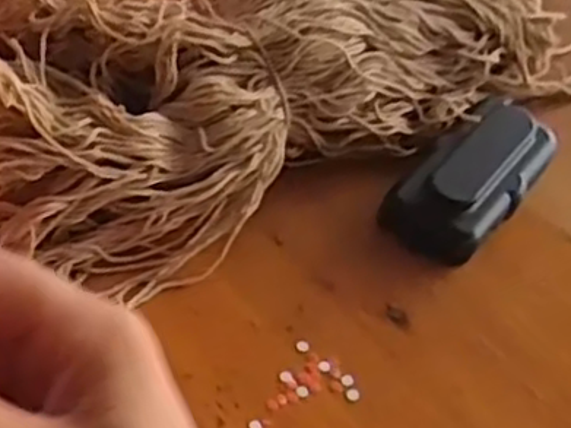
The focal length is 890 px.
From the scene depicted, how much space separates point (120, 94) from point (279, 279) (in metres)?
0.125

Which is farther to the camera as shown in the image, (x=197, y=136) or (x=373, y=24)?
(x=373, y=24)

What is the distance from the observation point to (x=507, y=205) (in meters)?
0.477

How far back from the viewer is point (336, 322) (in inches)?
16.90

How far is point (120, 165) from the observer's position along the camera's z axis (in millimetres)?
412

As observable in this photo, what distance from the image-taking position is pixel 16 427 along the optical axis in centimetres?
20.0

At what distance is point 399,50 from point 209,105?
0.117 m

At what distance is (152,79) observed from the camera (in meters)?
0.446

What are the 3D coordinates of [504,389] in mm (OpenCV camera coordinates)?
(97, 80, 425)

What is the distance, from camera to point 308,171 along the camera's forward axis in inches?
19.03

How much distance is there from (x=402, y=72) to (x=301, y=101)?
6.3cm

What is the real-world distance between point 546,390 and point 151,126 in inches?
8.60

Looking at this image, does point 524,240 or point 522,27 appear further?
point 522,27

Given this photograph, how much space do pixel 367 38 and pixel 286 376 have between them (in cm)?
18.4

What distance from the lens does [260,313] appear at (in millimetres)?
425

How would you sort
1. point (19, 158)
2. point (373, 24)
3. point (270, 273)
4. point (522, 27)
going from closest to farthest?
1. point (19, 158)
2. point (270, 273)
3. point (373, 24)
4. point (522, 27)

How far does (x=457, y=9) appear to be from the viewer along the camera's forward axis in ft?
1.691

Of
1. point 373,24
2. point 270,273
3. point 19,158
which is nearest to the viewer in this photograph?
point 19,158

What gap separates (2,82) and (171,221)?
0.338 ft

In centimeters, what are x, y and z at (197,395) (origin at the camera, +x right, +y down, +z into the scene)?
(-3.9, 8.1, 39.3)

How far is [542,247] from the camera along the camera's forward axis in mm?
488

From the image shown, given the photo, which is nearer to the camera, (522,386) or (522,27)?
(522,386)

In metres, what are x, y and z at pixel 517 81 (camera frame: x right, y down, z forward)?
(0.126, -0.073, 0.543)
